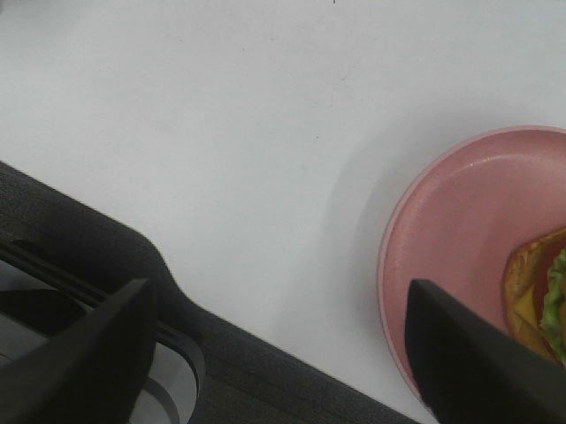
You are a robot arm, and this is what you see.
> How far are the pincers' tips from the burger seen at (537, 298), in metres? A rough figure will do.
It's 0.20 m.
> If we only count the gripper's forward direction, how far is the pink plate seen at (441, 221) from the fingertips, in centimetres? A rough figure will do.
About 17 cm, forward only.
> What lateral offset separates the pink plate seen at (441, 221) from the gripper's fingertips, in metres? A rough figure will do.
Just about 0.11 m right.
